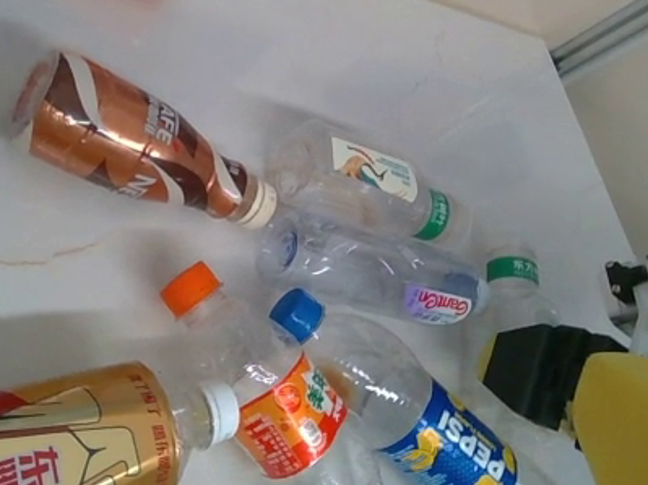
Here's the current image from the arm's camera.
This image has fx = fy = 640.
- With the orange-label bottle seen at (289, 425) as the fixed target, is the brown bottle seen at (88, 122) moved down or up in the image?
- Down
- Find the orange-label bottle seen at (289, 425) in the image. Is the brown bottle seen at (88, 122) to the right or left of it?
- Left
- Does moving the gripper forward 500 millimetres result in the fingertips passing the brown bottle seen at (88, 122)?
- Yes
